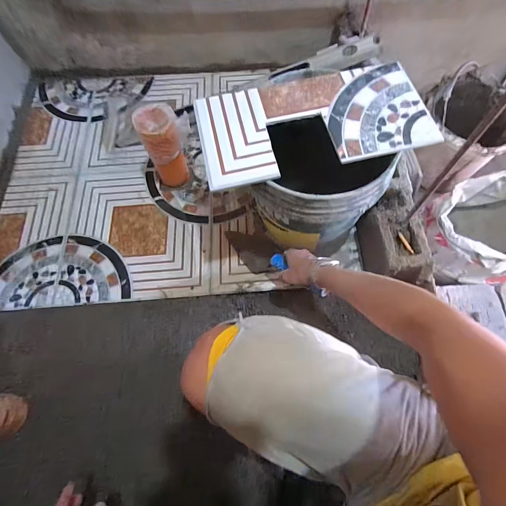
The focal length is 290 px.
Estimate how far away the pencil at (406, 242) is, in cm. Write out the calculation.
Edges: (398, 232), (412, 254)
Physical size parallel to the image plane ≈ 5.9 cm
Size in pixels = √((412 - 398)² + (254 - 232)²) = 26 px
Distance = focal length · physical size / size in pixels = 290 · 5.9 / 26 = 65.8 cm
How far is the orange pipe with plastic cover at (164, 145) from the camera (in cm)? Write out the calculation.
Edges: (146, 104), (185, 184)
Physical size parallel to the image plane ≈ 24.1 cm
Size in pixels = √((185 - 146)² + (184 - 104)²) = 89 px
Distance = focal length · physical size / size in pixels = 290 · 24.1 / 89 = 78.5 cm
